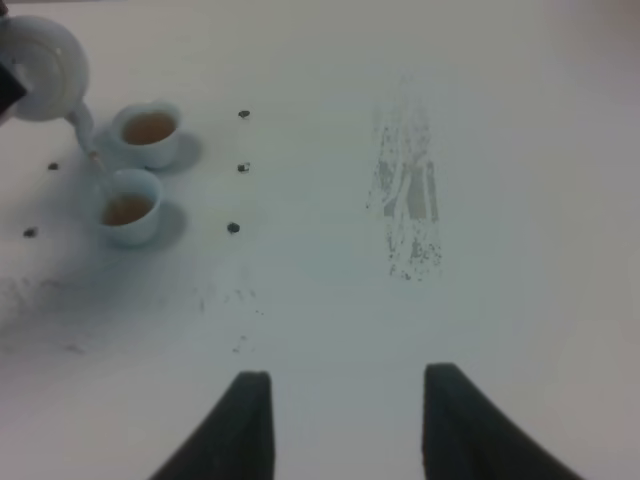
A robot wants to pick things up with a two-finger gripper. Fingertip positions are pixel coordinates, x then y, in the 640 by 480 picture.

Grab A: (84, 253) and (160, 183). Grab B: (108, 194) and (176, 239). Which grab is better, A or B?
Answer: A

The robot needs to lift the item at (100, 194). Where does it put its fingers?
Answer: [[81, 242], [182, 203]]

